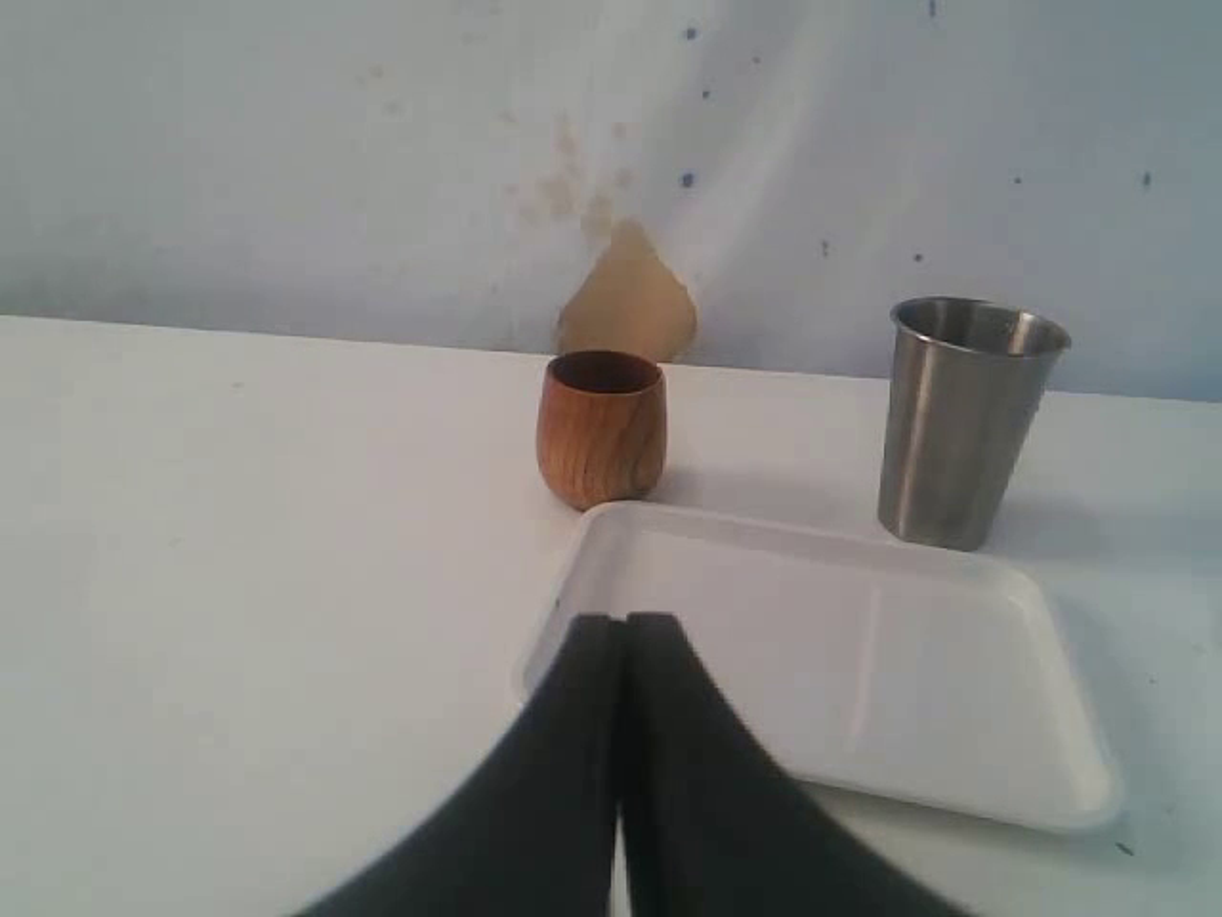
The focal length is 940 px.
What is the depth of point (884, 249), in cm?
71.4
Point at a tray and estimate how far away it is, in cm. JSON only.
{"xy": [892, 669], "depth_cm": 41.2}
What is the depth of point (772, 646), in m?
0.422
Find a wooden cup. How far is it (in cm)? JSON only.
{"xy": [600, 438], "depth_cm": 49.1}
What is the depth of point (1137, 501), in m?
0.573
